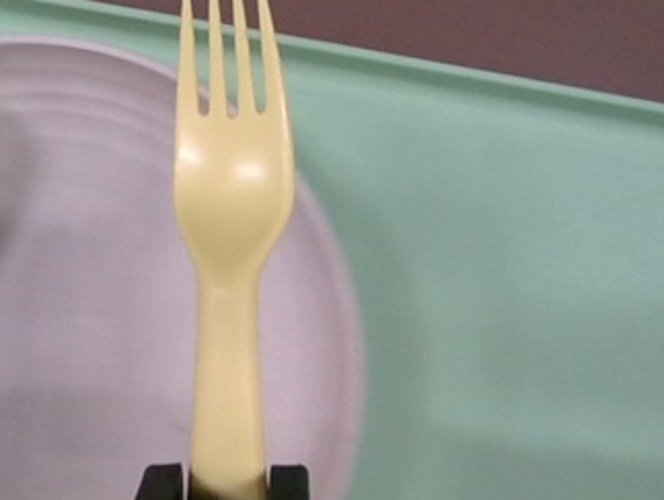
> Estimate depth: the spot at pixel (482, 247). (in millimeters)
About 265 millimeters
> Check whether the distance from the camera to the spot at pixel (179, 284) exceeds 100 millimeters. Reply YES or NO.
YES
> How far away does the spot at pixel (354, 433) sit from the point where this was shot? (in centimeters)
About 23.5 centimeters
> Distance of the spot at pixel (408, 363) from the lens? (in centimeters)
About 26.2 centimeters
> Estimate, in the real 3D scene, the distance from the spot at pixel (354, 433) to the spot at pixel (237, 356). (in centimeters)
About 9.2 centimeters
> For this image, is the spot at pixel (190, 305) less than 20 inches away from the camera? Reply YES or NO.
YES
